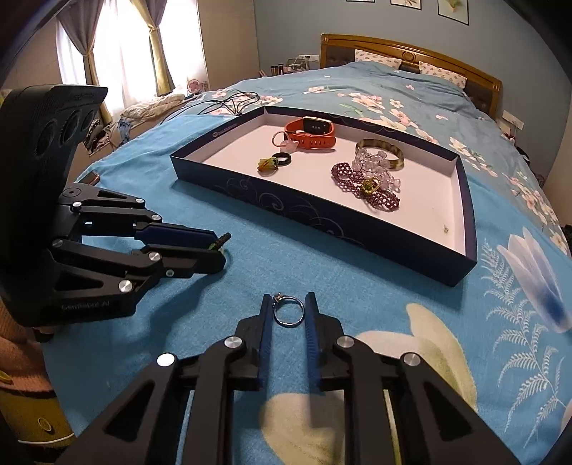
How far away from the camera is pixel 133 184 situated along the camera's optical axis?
235 millimetres

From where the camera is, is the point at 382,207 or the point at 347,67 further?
the point at 347,67

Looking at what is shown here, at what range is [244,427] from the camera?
0.275 ft

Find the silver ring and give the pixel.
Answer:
(288, 312)

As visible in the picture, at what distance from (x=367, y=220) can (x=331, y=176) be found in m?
0.094

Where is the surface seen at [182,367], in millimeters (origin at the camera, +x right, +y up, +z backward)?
(-41, -46, -69)

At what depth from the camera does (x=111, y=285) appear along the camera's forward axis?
76 mm

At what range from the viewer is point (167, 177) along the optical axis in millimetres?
232

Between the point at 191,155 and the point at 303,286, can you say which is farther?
the point at 191,155

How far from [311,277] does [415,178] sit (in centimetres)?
17.3

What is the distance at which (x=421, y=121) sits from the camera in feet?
1.933

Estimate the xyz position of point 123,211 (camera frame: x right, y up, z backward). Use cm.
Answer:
(-11.4, 2.5, -12.0)

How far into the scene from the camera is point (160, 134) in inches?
13.90

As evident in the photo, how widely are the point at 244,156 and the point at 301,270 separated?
17.2 cm

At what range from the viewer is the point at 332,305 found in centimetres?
12.7

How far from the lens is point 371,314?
121mm

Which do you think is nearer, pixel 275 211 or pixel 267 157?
pixel 275 211

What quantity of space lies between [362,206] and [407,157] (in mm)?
132
